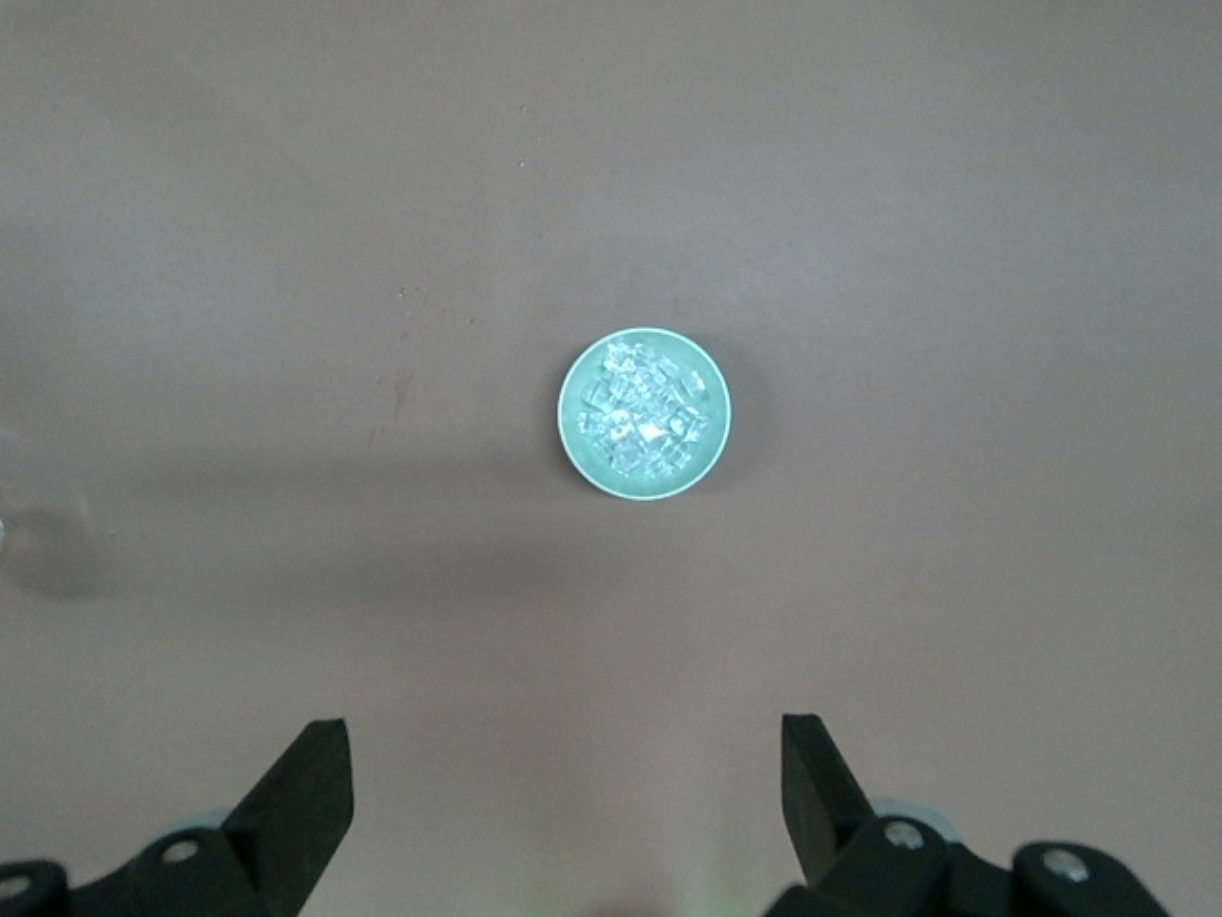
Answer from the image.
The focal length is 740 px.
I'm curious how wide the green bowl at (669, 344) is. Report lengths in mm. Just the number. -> 137
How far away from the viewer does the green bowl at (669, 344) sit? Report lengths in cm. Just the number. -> 58.4
